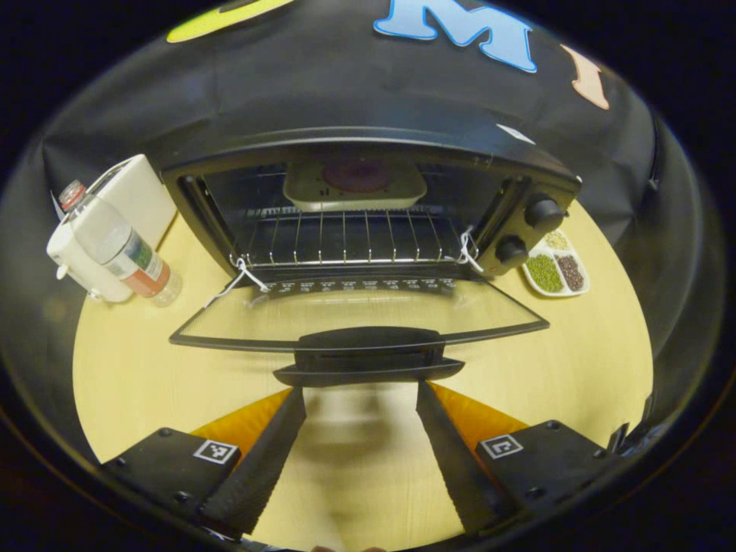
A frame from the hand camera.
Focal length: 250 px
nearer of point (476, 367) and point (510, 204) = Point (510, 204).
range to point (339, 396) = 19.9 cm.
sensor-to-point (257, 430) distance = 8.1 cm.
depth difference (point (521, 357) farther than point (374, 415)) = 3.5 cm.
point (362, 140) depth (from camera) = 10.7 cm.
point (339, 396) to point (374, 415) dist = 3.9 cm.
